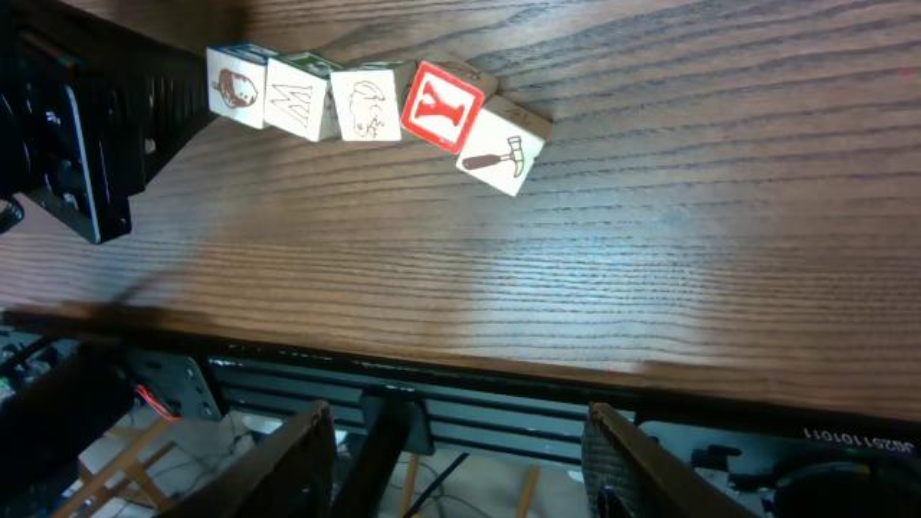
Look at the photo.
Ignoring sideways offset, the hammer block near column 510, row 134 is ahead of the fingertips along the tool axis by 0.126 m.
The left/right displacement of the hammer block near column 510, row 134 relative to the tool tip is 0.022 m to the right.
